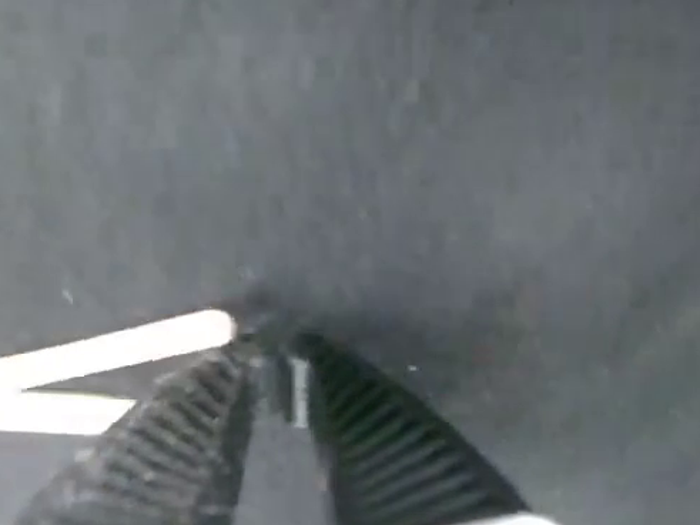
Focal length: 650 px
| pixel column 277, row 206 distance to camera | 11 cm |
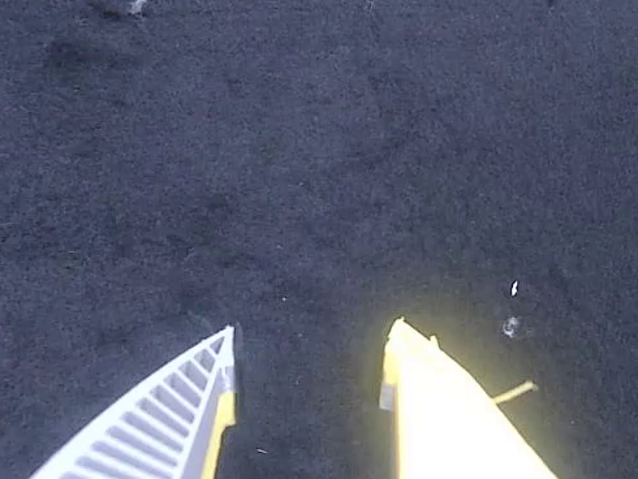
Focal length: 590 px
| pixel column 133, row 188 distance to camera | 19 cm |
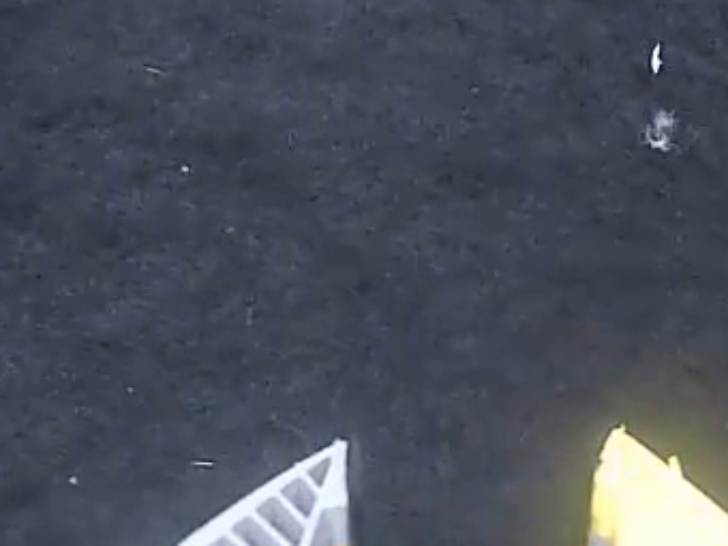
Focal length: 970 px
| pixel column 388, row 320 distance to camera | 18 cm |
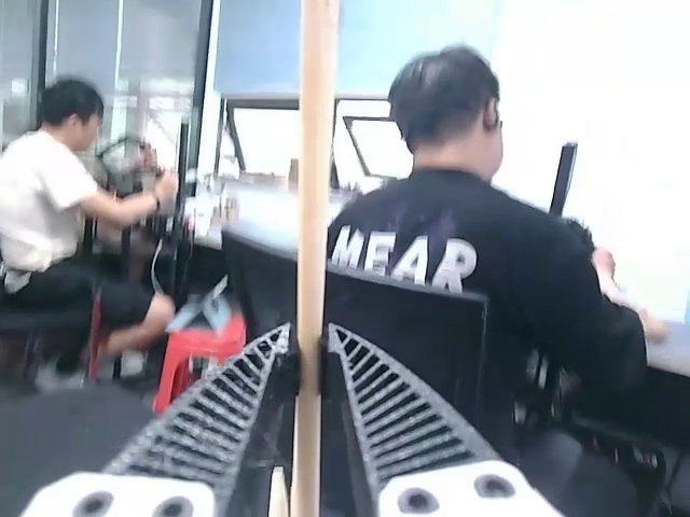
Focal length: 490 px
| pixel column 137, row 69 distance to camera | 268 cm |
